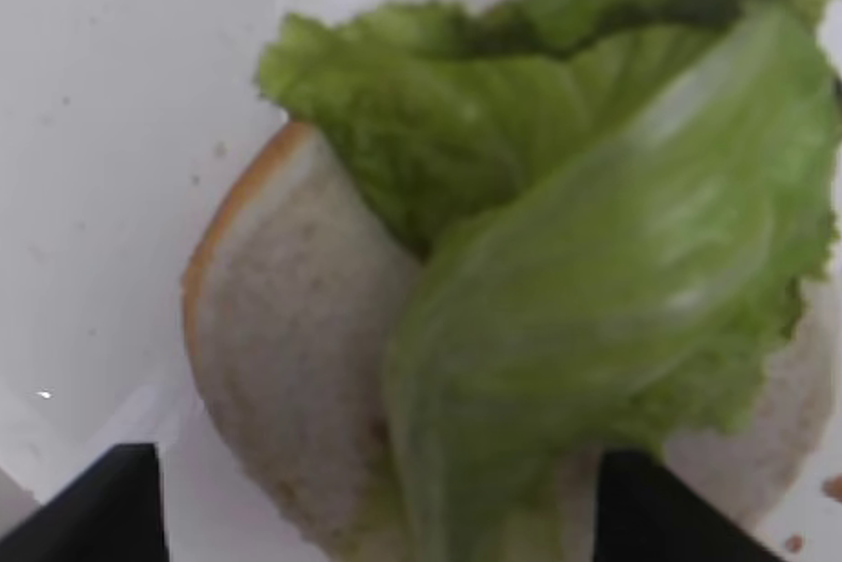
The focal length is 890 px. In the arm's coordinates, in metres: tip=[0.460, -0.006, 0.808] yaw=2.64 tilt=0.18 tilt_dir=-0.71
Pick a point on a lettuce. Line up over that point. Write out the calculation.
Lettuce: pixel (596, 263)
Going straight down, the gripper lands at: (403, 440)
Gap right in the image ≈ 0.024 m
Gap up in the image ≈ 0.042 m
Image right, in the arm's axes = (cos(yaw), sin(yaw)) = (cos(2.64), sin(2.64)) = (-0.877, 0.481)
Image up, in the arm's axes = (-sin(yaw), cos(yaw)) = (-0.481, -0.877)
Move = gap right × image right + gap up × image up = 0.024 × (-0.877, 0.481) + 0.042 × (-0.481, -0.877) = (-0.041, -0.025) m
Goal = tip + move = (0.460, -0.006) + (-0.041, -0.025) = (0.419, -0.031) m
Length of the move = √((-0.041)² + (-0.025)²) = 0.048 m
Lined up to begin with (within 0.02 m)? 0.048 ≥ 0.02, so no
